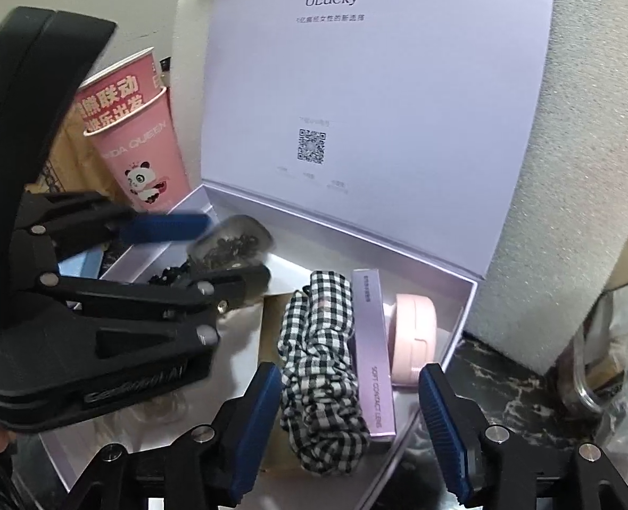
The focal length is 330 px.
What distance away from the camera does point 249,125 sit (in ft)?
0.687

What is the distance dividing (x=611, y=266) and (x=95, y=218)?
0.795ft

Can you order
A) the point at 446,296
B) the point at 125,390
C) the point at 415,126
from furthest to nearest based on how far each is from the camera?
the point at 446,296
the point at 415,126
the point at 125,390

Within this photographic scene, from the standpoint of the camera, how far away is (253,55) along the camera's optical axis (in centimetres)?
18.6

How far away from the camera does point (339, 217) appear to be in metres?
0.193

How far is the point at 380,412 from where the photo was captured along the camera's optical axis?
12.2 cm

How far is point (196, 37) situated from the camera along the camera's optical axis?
216mm

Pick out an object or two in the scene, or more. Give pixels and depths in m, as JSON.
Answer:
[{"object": "narrow lilac carton", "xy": [376, 378], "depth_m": 0.133}, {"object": "pink round case", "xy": [413, 335], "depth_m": 0.147}, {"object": "checked scrunchie", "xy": [322, 373], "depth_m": 0.126}]

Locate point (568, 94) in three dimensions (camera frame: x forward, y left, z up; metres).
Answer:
(0.095, -0.104, 0.072)

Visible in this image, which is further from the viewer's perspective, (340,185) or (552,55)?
(340,185)

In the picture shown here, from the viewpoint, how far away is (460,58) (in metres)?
0.119

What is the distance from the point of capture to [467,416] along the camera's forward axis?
0.243 ft

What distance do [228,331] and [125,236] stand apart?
0.334 feet

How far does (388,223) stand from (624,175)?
12.4cm

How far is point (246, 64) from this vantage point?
0.192 meters

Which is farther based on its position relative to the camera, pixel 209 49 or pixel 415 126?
pixel 209 49

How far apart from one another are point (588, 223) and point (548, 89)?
62 mm

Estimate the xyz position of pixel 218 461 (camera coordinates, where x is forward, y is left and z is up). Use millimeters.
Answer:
(63, 24, -47)
